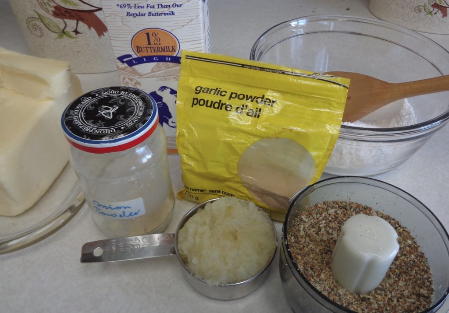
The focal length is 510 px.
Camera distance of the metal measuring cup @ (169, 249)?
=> 41.1 centimeters
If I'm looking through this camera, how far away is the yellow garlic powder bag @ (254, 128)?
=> 42.5 centimeters
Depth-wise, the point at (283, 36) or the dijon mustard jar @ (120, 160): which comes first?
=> The dijon mustard jar @ (120, 160)
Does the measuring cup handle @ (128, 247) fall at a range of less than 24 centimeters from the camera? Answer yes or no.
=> No
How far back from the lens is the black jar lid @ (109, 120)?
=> 37.5 centimeters
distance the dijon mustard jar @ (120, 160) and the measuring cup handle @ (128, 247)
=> 7.1 centimeters
